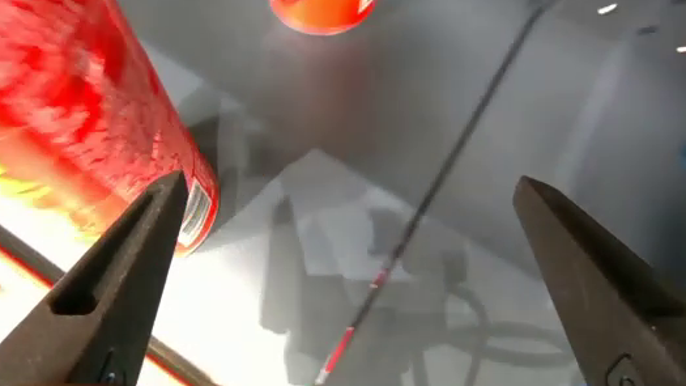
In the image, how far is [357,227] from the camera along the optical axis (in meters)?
0.216

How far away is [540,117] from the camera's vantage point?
248 millimetres

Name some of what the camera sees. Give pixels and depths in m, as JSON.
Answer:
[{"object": "can", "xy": [51, 109], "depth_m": 0.094}]

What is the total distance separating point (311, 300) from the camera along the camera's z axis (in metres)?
0.201

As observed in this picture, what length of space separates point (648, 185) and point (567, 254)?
18.4 cm

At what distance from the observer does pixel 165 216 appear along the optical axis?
0.330 ft

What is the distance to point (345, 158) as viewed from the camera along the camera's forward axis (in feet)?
0.754

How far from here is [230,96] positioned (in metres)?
0.237

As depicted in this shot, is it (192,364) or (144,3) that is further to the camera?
(144,3)

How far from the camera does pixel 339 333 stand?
0.197m

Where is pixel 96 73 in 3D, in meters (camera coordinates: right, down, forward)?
(-0.060, -0.029, 0.101)

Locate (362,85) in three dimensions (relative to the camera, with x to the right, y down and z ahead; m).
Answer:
(0.011, -0.061, 0.247)

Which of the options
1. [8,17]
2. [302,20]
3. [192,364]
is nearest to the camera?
[8,17]

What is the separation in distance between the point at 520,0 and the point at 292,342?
0.238m

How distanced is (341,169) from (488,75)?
0.105m

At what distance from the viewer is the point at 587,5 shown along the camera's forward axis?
10.58 inches

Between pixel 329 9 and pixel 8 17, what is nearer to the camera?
pixel 8 17

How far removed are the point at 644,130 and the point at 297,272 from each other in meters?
0.210
